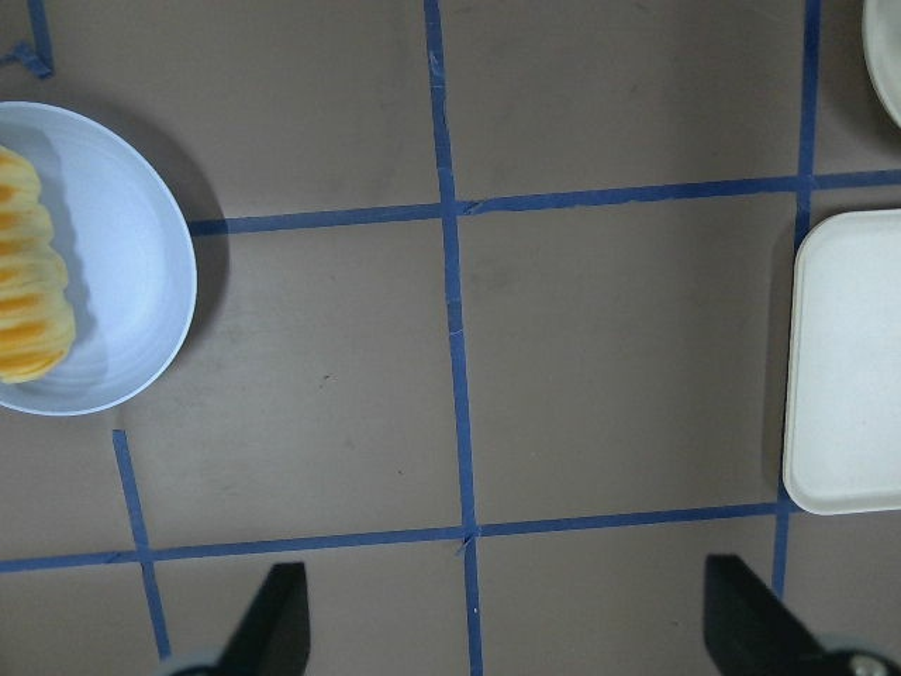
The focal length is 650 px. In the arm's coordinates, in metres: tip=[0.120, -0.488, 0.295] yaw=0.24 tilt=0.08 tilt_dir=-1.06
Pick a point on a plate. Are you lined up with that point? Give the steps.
Plate: at (123, 240)
Spot straight below the gripper: (464, 345)
Error right in the picture ≈ -0.223 m
Error up in the picture ≈ 0.078 m
Picture right, in the arm's axes = (cos(yaw), sin(yaw)) = (cos(0.24), sin(0.24)) = (0.971, 0.238)
Picture up, in the arm's axes = (-sin(yaw), cos(yaw)) = (-0.238, 0.971)
Move = error right × picture right + error up × picture up = -0.223 × (0.971, 0.238) + 0.078 × (-0.238, 0.971) = (-0.235, 0.023) m
Goal = tip + move = (0.120, -0.488) + (-0.235, 0.023) = (-0.115, -0.465) m
Length of the move = √((-0.235)² + 0.023²) = 0.236 m
Lined up (within 0.02 m)? 0.236 ≥ 0.02, so no
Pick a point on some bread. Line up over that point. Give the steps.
Bread: at (35, 310)
Spot straight below the gripper: (464, 345)
Error right in the picture ≈ -0.267 m
Error up in the picture ≈ 0.037 m
Picture right, in the arm's axes = (cos(yaw), sin(yaw)) = (cos(0.24), sin(0.24)) = (0.971, 0.238)
Picture up, in the arm's axes = (-sin(yaw), cos(yaw)) = (-0.238, 0.971)
Move = error right × picture right + error up × picture up = -0.267 × (0.971, 0.238) + 0.037 × (-0.238, 0.971) = (-0.268, -0.028) m
Goal = tip + move = (0.120, -0.488) + (-0.268, -0.028) = (-0.148, -0.516) m
Length of the move = √((-0.268)² + (-0.028)²) = 0.269 m
Lined up before moving (within 0.02 m)? 0.269 ≥ 0.02, so no
